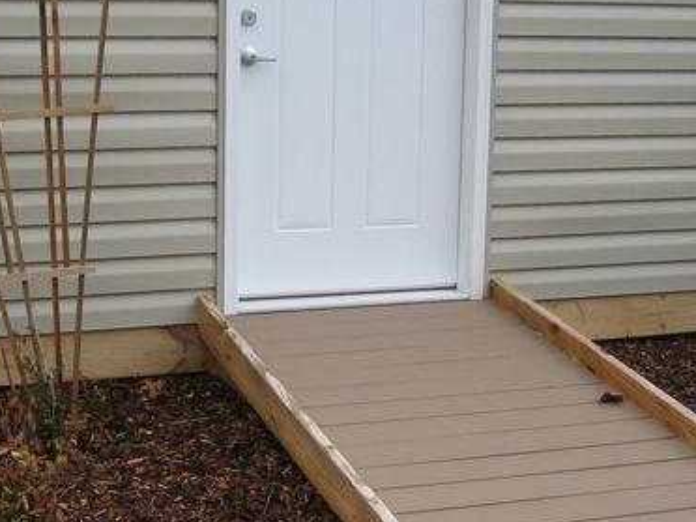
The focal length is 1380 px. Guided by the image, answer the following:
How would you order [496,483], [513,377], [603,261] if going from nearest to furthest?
[496,483]
[513,377]
[603,261]

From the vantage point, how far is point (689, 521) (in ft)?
13.2

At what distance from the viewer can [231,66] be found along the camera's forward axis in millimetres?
5082

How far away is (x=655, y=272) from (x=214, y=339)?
202 centimetres

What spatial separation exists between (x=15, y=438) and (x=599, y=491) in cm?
183

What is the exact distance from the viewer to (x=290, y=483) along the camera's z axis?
14.1ft

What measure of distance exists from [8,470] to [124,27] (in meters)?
1.86

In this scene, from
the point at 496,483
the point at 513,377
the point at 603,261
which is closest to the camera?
the point at 496,483

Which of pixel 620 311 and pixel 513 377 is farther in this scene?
pixel 620 311

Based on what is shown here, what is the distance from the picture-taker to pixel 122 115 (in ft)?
16.4

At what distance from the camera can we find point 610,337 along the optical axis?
5.90 metres

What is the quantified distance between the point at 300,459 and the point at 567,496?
2.69 ft

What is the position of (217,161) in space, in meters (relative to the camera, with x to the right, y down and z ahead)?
(-0.49, -0.37, 5.14)

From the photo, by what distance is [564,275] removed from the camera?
18.9ft

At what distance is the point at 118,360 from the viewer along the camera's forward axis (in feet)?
16.9

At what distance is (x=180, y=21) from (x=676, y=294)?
97.5 inches

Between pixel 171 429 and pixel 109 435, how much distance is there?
22cm

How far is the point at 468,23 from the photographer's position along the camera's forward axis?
5.44 meters

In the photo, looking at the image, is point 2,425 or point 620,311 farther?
point 620,311

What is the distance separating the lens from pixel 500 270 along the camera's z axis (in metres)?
5.62

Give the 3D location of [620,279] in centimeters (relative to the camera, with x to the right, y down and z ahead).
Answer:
(115, 8, 586)

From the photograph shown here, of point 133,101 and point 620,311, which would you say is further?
point 620,311

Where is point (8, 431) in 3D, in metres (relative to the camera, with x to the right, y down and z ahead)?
(-1.05, 0.53, 4.22)
